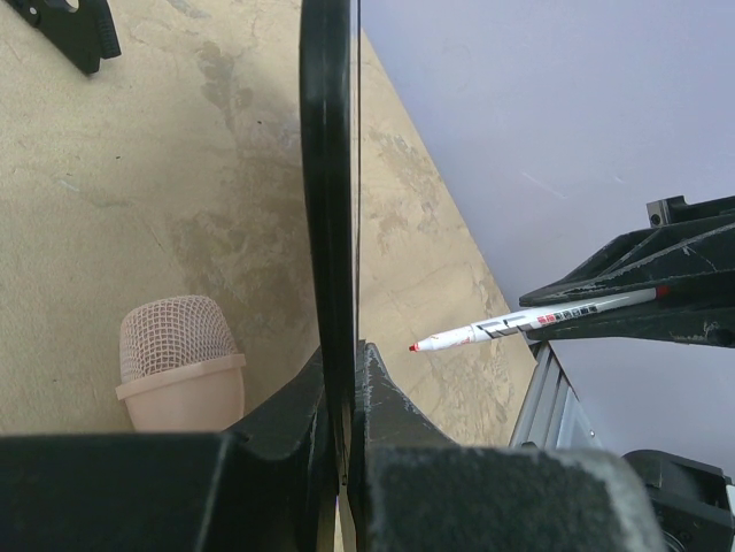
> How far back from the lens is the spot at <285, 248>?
About 296 millimeters
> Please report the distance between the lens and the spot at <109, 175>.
About 220 millimeters
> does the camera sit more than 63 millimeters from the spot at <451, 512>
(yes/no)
No
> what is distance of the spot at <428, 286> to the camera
About 427 millimeters
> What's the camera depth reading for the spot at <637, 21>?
About 453 millimeters
